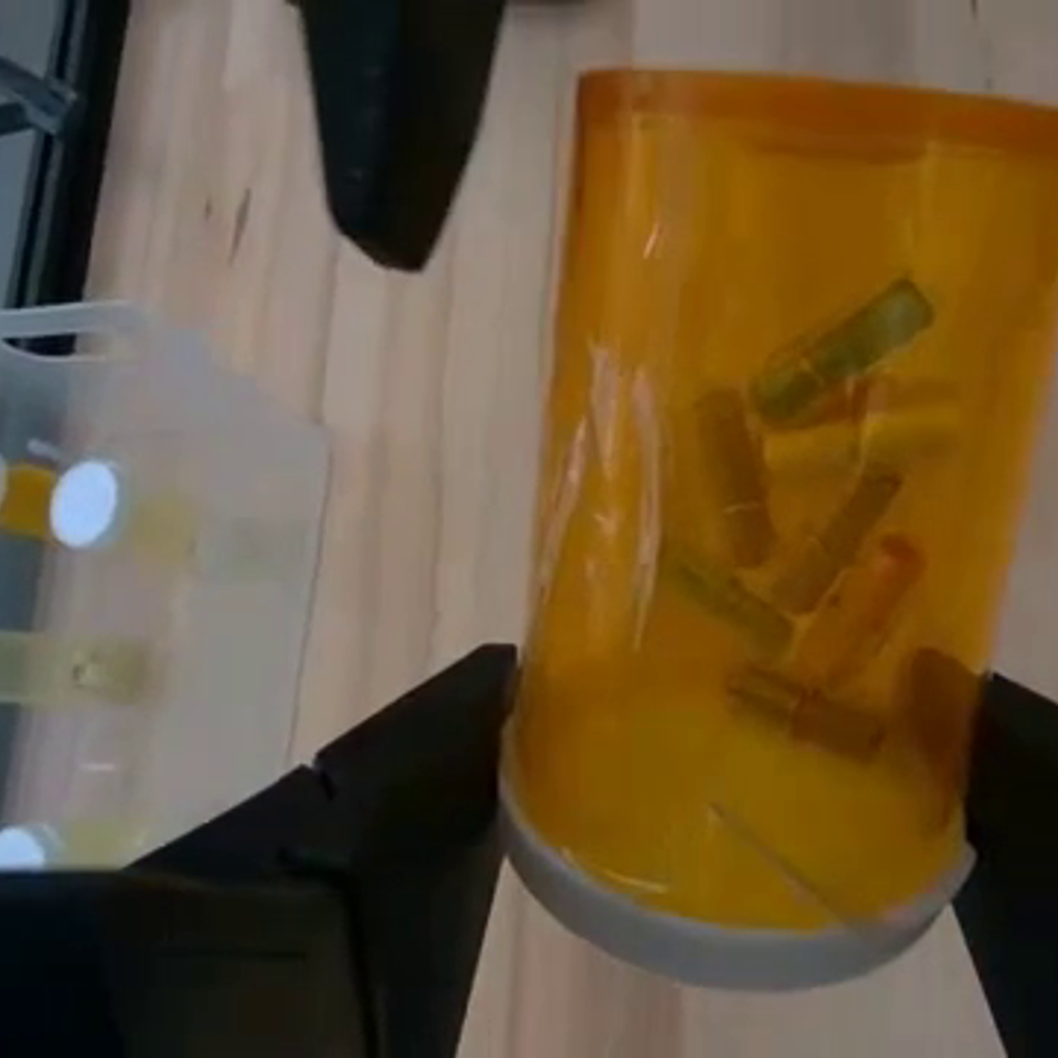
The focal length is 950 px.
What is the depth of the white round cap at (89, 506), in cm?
28.7
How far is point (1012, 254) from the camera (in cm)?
6.9
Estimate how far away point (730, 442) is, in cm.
6.9
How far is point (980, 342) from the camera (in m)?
0.07
